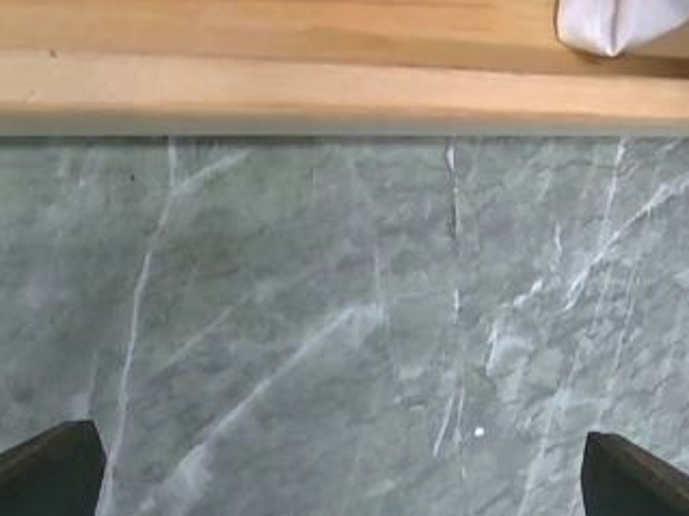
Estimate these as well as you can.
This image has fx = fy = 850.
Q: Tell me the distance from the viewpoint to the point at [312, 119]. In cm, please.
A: 25.4 cm.
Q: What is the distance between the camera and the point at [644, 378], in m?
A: 0.386 m.
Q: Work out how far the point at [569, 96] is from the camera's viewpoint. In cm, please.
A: 29.0 cm.
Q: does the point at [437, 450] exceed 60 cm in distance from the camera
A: No.
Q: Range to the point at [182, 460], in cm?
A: 28.3 cm.
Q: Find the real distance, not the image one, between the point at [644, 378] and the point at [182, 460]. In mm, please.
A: 221 mm.
